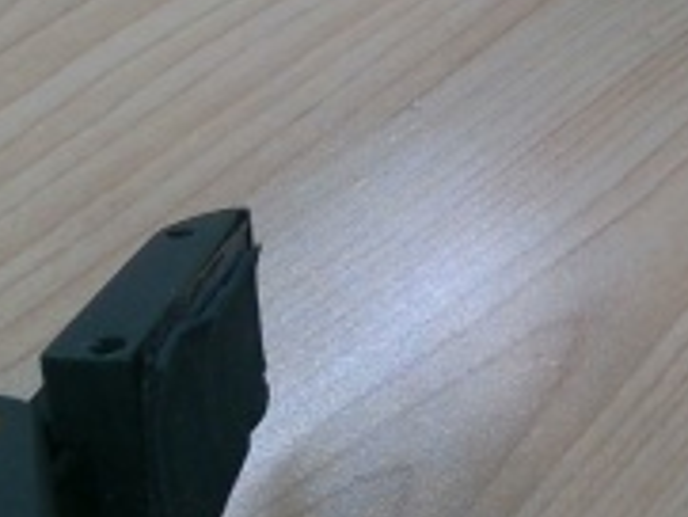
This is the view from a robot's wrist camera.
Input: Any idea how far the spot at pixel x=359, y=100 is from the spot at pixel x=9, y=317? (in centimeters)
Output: 7.4 cm
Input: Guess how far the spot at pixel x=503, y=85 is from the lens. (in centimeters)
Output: 16.8 cm
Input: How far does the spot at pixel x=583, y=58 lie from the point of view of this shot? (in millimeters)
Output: 172 mm
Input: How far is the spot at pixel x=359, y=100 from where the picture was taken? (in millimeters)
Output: 166 mm
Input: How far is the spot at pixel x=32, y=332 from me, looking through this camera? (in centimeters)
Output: 14.2 cm
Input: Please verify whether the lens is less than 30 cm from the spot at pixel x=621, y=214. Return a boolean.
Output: True
